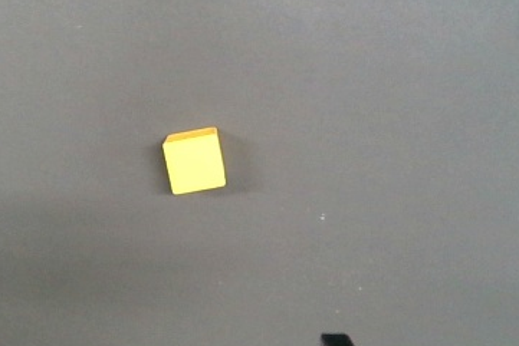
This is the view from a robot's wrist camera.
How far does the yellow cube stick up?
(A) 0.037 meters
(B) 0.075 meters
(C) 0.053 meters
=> (C) 0.053 meters
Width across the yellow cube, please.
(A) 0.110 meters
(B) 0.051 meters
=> (B) 0.051 meters
